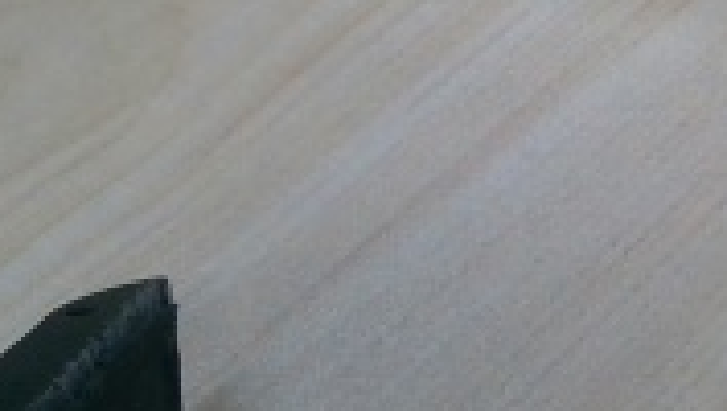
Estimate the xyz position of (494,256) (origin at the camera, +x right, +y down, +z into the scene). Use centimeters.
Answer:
(1.7, 0.7, 11.5)

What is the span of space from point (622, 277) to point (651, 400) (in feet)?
0.055

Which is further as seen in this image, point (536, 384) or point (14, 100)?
point (14, 100)

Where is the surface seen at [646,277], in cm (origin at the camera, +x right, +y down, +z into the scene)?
(3.7, 0.9, 11.2)

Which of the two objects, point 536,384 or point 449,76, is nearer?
point 536,384

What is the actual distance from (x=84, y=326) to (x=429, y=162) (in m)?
0.058

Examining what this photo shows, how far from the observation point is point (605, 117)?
0.126m

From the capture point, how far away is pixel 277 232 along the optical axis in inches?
4.74

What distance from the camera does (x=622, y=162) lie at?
12.2 cm

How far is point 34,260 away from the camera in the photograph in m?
0.121

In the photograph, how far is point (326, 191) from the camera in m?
0.123

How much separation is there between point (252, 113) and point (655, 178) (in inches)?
2.27

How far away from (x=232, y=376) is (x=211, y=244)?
0.019 meters

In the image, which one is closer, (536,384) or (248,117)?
(536,384)

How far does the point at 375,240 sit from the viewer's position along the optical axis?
0.389ft

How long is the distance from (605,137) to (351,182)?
1.43 inches

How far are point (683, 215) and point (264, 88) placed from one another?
62 mm

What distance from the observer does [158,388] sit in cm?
8.5

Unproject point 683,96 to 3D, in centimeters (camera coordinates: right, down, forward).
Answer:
(4.7, -1.6, 12.7)

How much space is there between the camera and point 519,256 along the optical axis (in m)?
0.115

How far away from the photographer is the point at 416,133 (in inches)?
5.01
